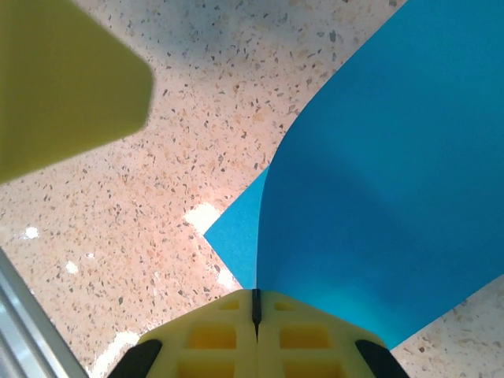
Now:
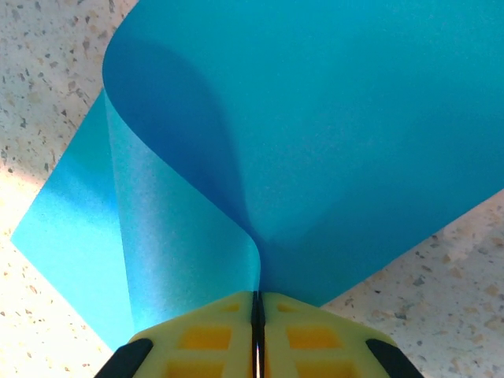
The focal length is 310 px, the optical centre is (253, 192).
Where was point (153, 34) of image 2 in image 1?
[366, 71]
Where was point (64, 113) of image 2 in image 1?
[281, 126]
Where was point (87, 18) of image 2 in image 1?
[313, 65]
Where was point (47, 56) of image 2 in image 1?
[276, 89]
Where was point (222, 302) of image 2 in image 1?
on the gripper
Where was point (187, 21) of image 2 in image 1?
[394, 63]
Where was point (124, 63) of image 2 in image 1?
[341, 90]
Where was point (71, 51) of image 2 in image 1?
[296, 86]
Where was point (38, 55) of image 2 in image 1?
[268, 89]
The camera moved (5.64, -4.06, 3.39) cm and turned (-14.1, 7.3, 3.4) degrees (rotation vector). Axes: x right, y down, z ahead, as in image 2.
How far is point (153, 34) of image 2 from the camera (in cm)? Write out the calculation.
Match in image 1: (366, 71)
Lens distortion: small
Without the rotation = (366, 71) rotated by (14.1, -7.3, -3.4) degrees = (325, -28)
Parallax in x = 325 - 153 = 172 px
Pixels from centre = 325 - 253 = 72 px
Depth = (focal length × move right - pixels from centre × move ahead) / parallax = (310 × 5.64 - 72 × 3.39) / 172 = (1748.4 - 244.08) / 172 = 1504.32 / 172 = 8.7 cm
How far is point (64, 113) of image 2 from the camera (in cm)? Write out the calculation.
Match in image 1: (281, 126)
Lens distortion: small
Without the rotation = (281, 126) rotated by (14.1, -7.3, -3.4) degrees = (235, 40)
Parallax in x = 235 - 64 = 171 px
Pixels from centre = 235 - 253 = -18 px
Depth = (focal length × move right - pixels from centre × move ahead) / parallax = (310 × 5.64 - (-18) × 3.39) / 171 = (1748.4 - (-61.02)) / 171 = 1809.42 / 171 = 10.6 cm
